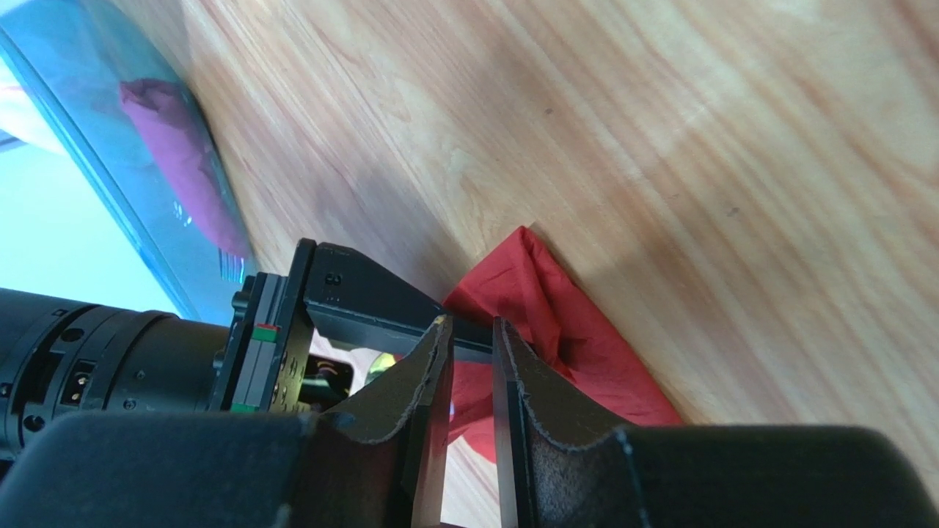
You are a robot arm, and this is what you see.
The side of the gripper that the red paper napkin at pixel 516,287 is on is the right.
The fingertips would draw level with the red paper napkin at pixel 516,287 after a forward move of 11 mm.
